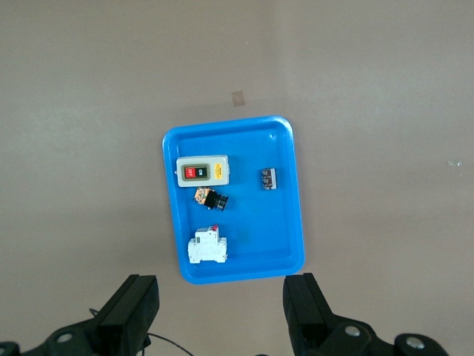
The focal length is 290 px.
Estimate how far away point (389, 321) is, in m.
0.638
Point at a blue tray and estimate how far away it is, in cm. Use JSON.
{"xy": [259, 222], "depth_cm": 61.6}
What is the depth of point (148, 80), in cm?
58.9
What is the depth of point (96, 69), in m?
0.588
